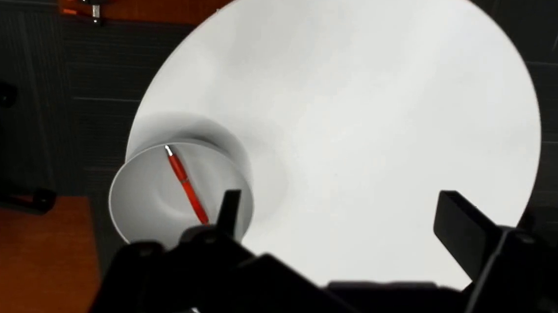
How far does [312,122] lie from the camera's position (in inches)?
18.65

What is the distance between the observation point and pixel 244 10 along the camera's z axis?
1.315ft

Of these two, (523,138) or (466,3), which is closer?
(466,3)

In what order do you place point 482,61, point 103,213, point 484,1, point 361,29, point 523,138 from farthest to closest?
point 103,213 > point 484,1 > point 523,138 > point 482,61 > point 361,29

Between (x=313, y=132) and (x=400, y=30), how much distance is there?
162mm

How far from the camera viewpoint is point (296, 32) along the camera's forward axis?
1.390ft

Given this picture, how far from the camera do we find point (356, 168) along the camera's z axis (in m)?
0.507

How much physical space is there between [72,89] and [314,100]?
92.7cm

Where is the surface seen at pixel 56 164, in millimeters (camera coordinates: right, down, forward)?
(-735, 25, 1170)

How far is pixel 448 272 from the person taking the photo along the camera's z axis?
61.0cm

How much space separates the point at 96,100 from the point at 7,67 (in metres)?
0.255

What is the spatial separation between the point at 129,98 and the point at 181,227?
0.754m

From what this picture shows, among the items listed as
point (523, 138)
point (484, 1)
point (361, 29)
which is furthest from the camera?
point (484, 1)

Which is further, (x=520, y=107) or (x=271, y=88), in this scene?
(x=520, y=107)

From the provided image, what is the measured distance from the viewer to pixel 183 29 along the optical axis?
3.439 feet

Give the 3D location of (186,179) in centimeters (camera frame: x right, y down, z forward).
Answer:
(-12.1, 3.0, 46.5)

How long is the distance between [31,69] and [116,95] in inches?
9.67

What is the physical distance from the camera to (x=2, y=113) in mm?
1088

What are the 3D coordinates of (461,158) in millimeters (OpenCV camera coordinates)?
(259, 3, 519)

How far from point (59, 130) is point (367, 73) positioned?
3.449 feet

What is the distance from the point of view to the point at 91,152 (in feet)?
3.832

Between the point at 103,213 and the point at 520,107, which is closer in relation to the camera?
the point at 520,107

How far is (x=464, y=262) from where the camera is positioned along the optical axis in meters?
0.137
